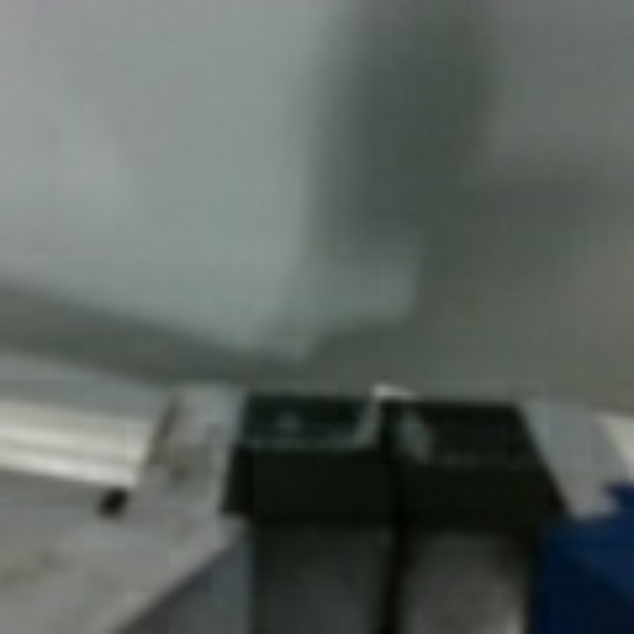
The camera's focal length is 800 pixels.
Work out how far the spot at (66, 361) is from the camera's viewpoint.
approximately 3.3 in
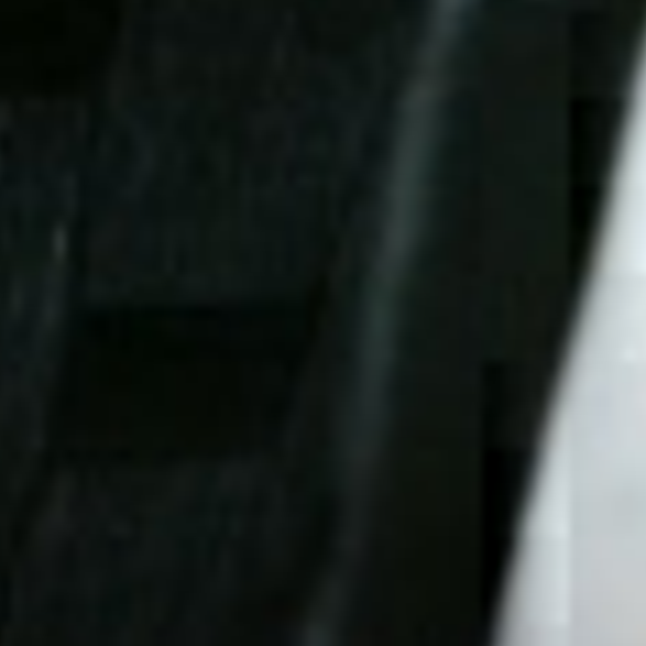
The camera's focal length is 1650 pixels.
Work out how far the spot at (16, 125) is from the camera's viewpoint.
approximately 7.9 in
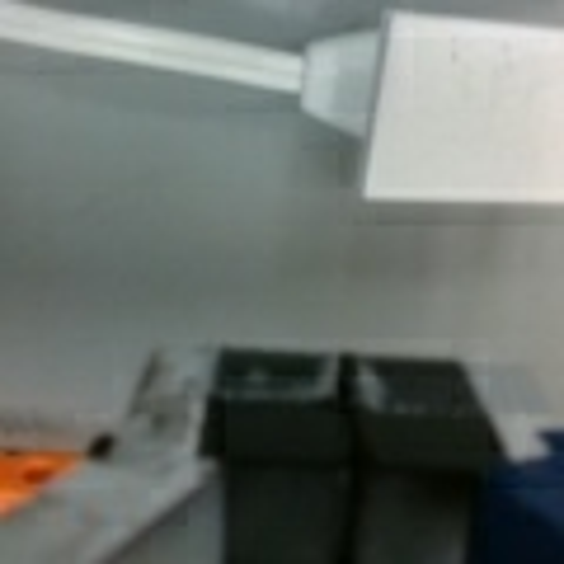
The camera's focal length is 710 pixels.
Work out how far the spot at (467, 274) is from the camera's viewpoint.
approximately 6.4 in
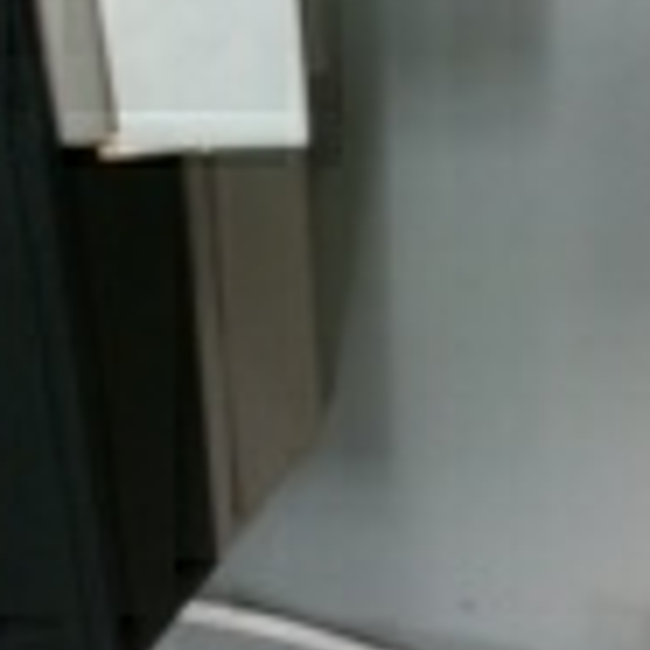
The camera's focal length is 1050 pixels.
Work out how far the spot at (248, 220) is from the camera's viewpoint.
approximately 9.7 in
